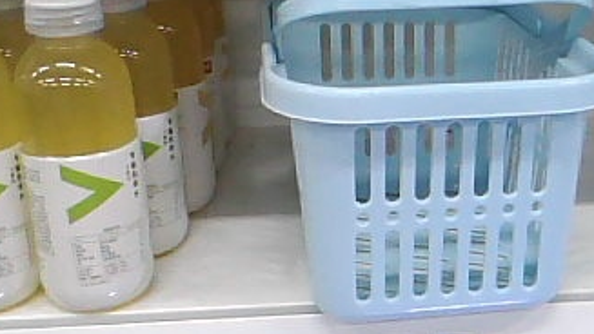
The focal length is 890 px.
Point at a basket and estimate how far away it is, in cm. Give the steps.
Pixel: (436, 100)
Edges: (295, 156), (582, 144)
Size in the image = sqrt((582 - 295)^2 + (156 - 144)^2) = 287 px
Real size: about 15.9 cm
Depth = focal length * real size / size in the image = 890 * 15.9 / 287 = 49.3 cm
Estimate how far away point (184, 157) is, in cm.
63.1
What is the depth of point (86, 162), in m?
0.50
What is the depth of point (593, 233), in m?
0.65
